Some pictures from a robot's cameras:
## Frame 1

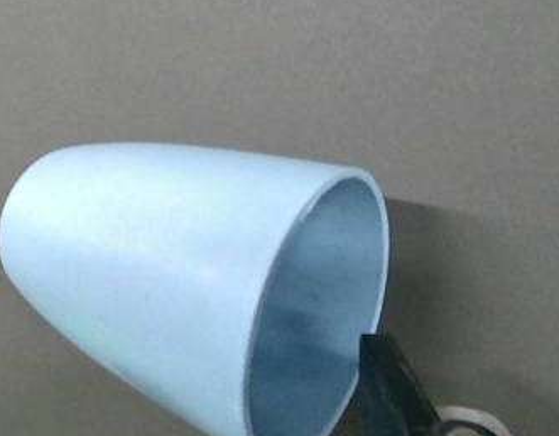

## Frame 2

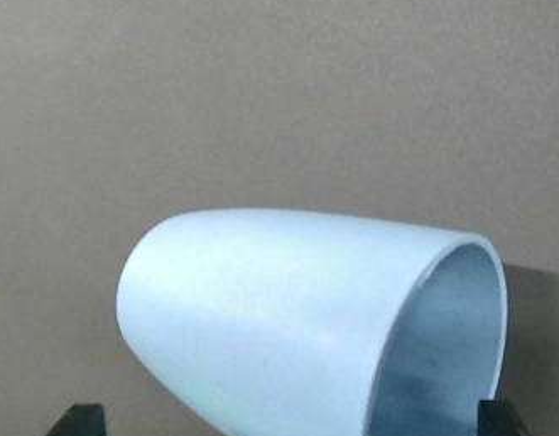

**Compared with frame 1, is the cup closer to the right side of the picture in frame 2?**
yes

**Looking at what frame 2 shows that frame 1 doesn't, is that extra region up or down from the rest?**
up

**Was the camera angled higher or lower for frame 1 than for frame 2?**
lower

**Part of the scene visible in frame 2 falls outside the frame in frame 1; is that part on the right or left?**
left

